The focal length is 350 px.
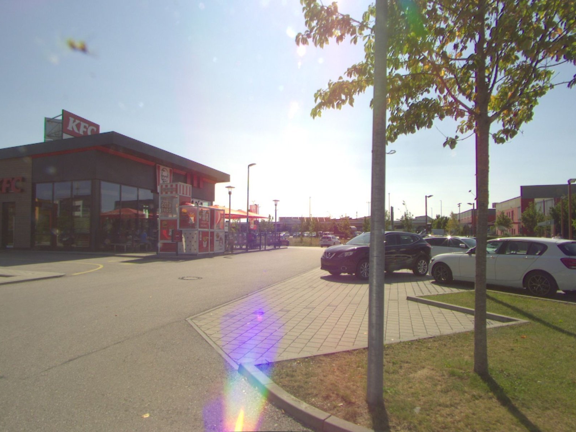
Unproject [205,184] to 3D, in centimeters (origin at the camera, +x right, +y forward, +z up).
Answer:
(-757, 3183, 272)

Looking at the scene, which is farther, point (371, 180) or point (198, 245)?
point (198, 245)

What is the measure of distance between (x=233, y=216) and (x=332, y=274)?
53.1 feet

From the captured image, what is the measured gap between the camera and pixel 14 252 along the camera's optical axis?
1916 centimetres

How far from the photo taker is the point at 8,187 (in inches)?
855

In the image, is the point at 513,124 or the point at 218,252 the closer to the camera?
the point at 513,124

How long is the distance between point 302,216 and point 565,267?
56068 millimetres

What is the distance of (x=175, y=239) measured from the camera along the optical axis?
57.3 ft

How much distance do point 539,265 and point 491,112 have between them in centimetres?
698

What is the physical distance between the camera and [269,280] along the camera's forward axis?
11.3 m

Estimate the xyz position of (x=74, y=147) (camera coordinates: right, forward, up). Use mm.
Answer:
(-12443, 20045, 3848)

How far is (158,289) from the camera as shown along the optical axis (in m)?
8.85

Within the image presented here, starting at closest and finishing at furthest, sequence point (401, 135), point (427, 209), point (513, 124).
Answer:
point (513, 124)
point (401, 135)
point (427, 209)

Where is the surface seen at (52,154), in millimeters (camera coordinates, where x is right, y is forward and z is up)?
(-14450, 20938, 3610)

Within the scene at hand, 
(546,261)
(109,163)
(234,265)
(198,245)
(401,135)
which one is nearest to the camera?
(401,135)

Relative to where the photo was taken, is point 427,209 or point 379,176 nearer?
point 379,176

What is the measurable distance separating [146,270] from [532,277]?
459 inches

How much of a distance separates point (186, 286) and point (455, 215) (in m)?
75.5

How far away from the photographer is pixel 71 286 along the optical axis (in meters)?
8.82

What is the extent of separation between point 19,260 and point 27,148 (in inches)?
375

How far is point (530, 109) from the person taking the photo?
149 inches

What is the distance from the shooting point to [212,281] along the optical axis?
10.5 meters

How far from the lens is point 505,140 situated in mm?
3751
